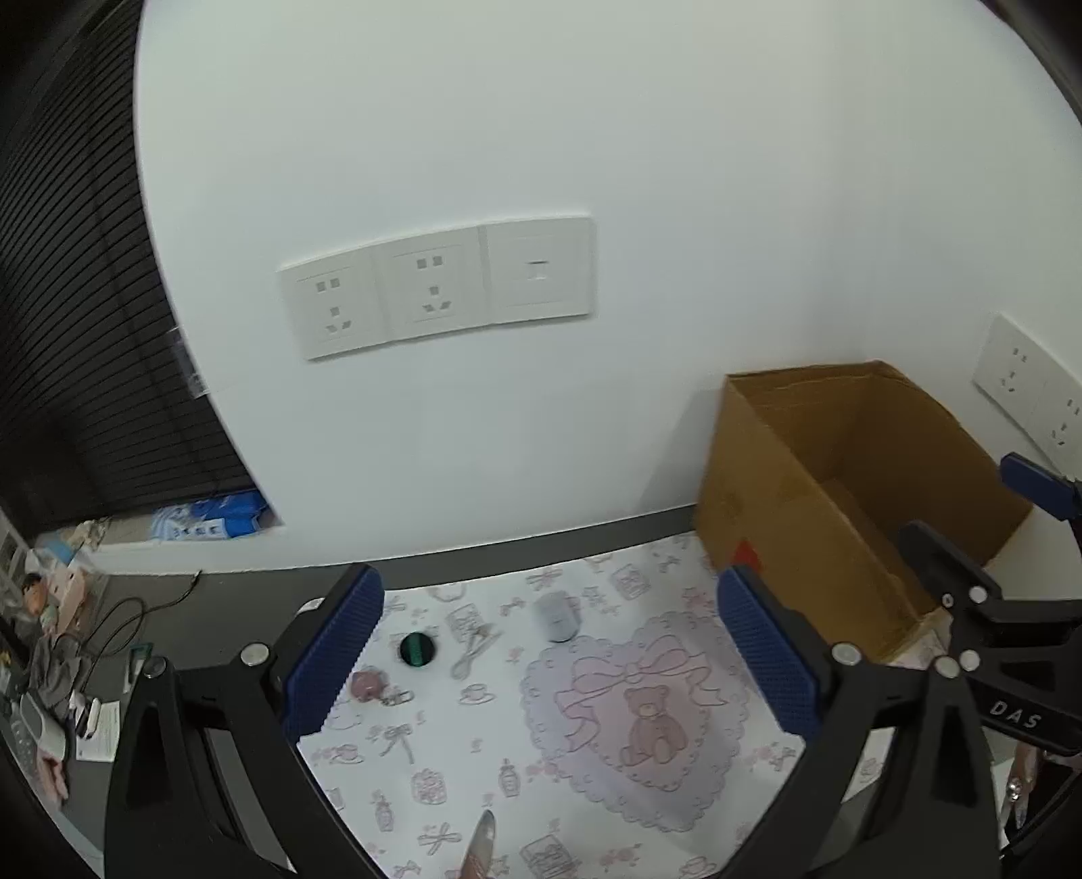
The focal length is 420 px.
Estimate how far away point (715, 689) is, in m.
0.349
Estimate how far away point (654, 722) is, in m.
0.331
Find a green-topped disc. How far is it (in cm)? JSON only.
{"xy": [416, 650], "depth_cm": 39.1}
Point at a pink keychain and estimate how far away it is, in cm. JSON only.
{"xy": [370, 683], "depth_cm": 35.4}
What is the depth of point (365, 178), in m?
0.236
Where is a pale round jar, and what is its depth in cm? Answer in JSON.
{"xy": [558, 616], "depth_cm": 42.2}
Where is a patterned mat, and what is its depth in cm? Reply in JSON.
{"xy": [433, 744], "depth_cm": 32.0}
